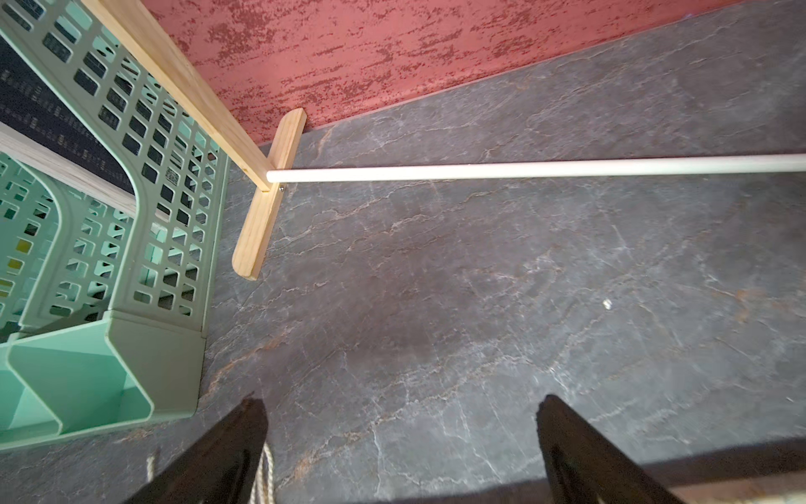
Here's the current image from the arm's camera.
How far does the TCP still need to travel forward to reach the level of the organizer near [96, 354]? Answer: 12.7 centimetres
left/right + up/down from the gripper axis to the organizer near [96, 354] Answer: 27.7 centimetres left, 10.7 centimetres down
